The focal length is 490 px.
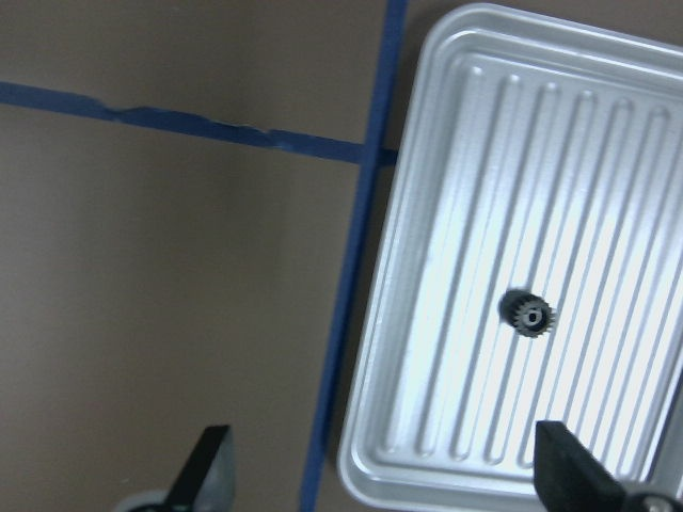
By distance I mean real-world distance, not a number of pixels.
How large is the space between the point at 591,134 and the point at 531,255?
2.67 inches

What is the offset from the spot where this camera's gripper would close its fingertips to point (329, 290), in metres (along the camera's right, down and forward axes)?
(-0.021, -0.040, 0.098)

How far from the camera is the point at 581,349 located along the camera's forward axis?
0.270m

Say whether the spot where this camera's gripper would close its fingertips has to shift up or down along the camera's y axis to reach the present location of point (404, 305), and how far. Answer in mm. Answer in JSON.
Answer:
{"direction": "up", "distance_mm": 32}

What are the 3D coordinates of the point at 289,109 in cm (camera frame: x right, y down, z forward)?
(-2.8, -7.0, 24.1)

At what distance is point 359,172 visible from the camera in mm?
248

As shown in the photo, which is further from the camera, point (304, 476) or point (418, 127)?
point (304, 476)

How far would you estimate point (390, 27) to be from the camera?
0.238m

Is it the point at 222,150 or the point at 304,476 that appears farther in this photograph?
the point at 304,476

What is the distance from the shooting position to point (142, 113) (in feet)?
0.774

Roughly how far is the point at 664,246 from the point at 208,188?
0.241 meters

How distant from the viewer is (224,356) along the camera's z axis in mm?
260

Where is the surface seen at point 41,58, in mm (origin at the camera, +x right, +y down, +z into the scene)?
(-143, -91, 229)

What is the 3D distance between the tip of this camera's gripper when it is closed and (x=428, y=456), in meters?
0.132

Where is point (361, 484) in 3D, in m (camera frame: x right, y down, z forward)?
(0.007, 0.126, 0.267)

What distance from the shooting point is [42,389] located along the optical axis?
255 mm

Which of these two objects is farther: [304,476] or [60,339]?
[304,476]

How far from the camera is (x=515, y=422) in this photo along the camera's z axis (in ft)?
0.903

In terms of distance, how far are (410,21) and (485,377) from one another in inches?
7.38

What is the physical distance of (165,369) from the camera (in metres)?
0.258

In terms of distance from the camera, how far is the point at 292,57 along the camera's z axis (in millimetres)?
237

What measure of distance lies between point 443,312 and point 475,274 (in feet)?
0.085

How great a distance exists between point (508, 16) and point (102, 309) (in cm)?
24.5

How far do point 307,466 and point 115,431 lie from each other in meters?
0.105

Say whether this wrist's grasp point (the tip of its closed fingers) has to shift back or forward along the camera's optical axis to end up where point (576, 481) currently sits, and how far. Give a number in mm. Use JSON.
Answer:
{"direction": "back", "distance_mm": 41}
